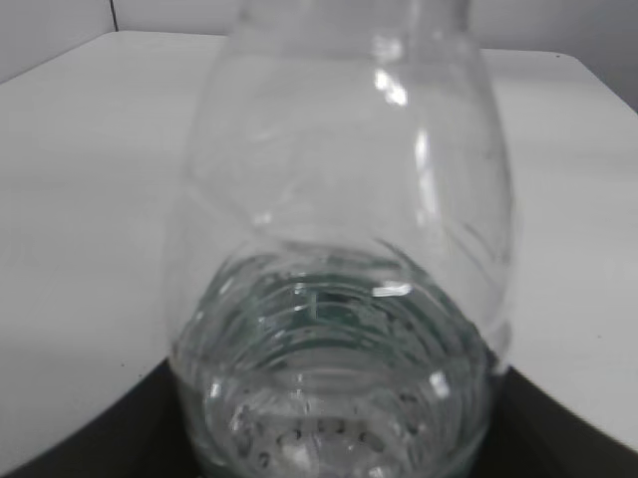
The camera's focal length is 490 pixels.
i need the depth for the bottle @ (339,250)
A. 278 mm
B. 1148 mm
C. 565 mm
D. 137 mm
A
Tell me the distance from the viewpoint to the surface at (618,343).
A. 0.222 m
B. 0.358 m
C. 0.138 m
A
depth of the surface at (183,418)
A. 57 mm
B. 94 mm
B
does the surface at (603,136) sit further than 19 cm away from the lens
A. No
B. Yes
B
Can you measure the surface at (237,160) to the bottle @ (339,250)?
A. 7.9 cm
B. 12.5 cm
B
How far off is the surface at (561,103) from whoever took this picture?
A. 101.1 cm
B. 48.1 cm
B
